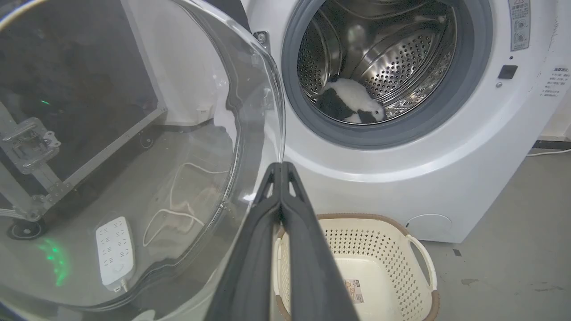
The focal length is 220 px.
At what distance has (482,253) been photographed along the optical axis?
1.916 feet

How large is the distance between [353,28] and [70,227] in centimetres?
118.7

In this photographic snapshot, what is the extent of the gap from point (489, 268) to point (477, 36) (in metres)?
0.59

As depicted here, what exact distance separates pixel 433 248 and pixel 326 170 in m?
0.41

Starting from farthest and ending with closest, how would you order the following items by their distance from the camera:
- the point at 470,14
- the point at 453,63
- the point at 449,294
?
the point at 449,294
the point at 453,63
the point at 470,14

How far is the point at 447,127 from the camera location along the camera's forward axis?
0.41 m

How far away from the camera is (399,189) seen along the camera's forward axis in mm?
500

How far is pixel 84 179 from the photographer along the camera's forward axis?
0.78 m

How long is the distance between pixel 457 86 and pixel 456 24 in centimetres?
10.0

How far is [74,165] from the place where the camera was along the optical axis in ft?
2.36

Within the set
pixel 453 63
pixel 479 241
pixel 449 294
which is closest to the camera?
pixel 453 63

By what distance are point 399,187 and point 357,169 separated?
101 mm

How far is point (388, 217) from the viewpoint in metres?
0.56

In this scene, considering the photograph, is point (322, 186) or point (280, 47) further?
point (322, 186)

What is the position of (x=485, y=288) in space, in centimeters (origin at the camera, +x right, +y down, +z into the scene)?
(50.2, 33.2, 51.4)

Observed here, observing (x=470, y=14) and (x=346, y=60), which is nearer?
(x=470, y=14)

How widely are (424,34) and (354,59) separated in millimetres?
201

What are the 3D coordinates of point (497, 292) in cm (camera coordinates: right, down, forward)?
(52.6, 33.8, 50.3)

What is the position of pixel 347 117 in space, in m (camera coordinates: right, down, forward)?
(0.181, -0.110, 0.627)

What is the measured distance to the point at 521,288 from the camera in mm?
501

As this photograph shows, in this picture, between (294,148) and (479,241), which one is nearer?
(294,148)

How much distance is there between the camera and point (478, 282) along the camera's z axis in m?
0.53

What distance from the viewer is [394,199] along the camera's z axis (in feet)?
1.72
